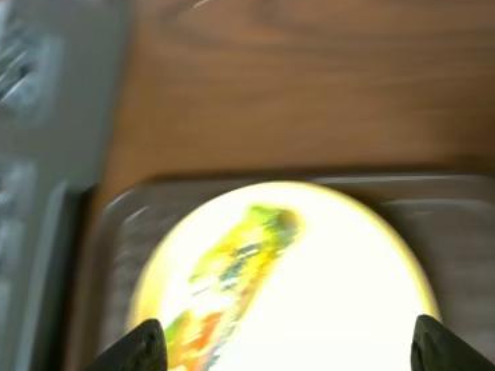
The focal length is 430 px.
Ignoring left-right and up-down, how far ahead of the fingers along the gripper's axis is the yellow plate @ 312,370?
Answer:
The yellow plate @ 312,370 is 11 centimeters ahead.
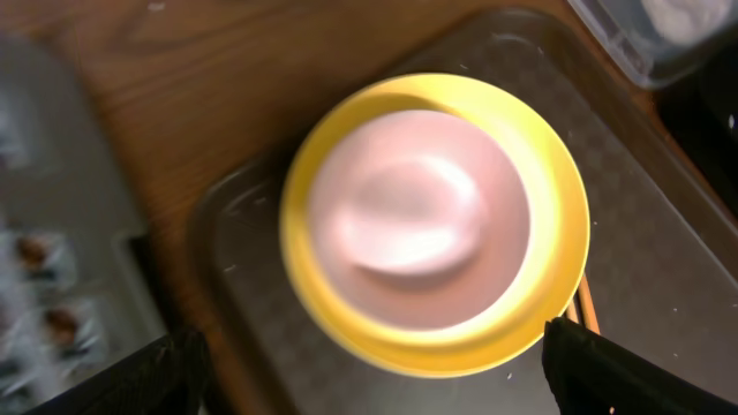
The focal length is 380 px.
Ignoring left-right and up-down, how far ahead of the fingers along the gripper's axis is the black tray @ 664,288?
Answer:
The black tray @ 664,288 is 12 centimeters ahead.
